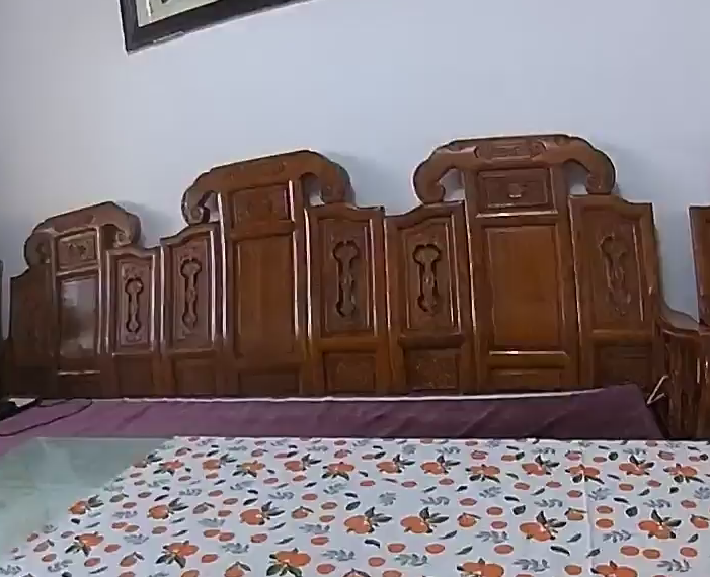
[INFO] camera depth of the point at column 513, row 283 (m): 1.5
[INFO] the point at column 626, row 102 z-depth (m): 1.5
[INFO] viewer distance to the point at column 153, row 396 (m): 1.8
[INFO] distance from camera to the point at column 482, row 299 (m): 1.6
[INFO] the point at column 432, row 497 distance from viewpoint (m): 0.7
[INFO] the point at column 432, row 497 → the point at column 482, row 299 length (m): 0.9
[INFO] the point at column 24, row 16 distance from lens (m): 2.0
